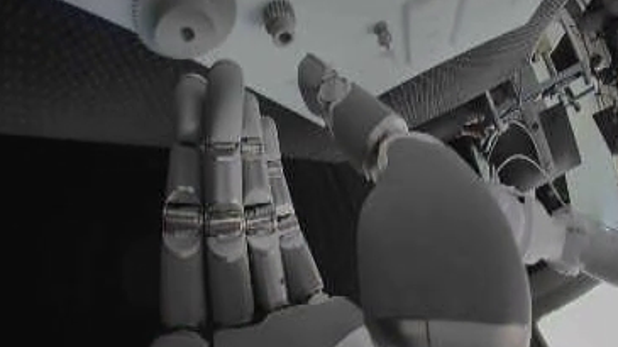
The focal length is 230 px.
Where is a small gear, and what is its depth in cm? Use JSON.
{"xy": [280, 21], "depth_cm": 13.4}
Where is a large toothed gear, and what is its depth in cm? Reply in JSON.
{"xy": [185, 9], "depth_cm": 9.2}
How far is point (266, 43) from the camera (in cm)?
16.8
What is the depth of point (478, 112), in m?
1.245
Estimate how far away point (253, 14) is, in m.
0.137
